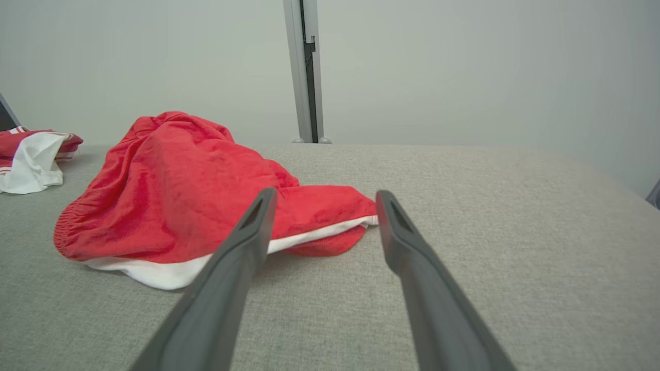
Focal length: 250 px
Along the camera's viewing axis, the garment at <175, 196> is twenty centimetres out.
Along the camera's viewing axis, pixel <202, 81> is sixty-seven centimetres out.
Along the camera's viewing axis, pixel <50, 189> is thirty-two centimetres out.
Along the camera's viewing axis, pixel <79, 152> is forty-three centimetres out.
